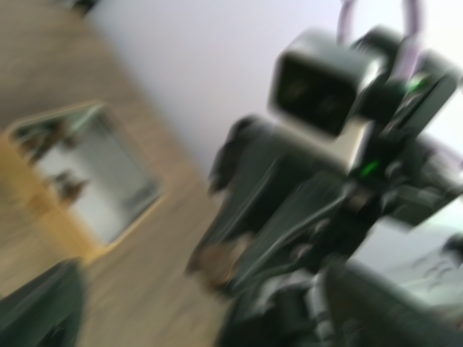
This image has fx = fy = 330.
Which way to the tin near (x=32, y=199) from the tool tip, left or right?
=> Left
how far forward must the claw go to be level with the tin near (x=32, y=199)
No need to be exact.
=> 241 millimetres
